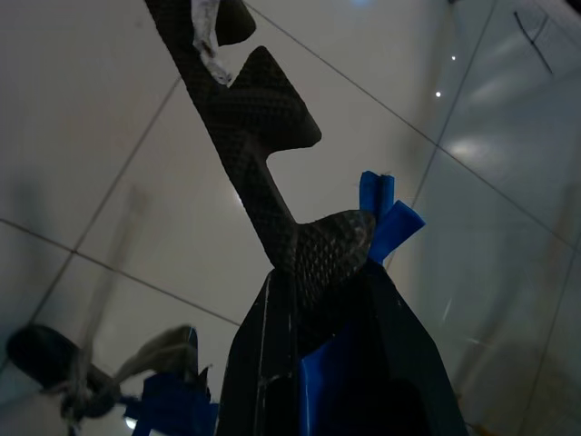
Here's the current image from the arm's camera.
Query: The spot at [290, 135] — depth? In m, please. Leave out the unit.
Result: 0.110
Query: The spot at [553, 153] — depth? In m, please. Leave out the unit.
Result: 1.013
Query: The spot at [553, 63] — depth? In m, please. Leave out the unit.
Result: 1.054
Query: The spot at [305, 287] — depth? In m, please. Leave out the unit.
Result: 0.090
Query: The spot at [215, 323] — depth? In m, please. Leave out the unit.
Result: 0.622
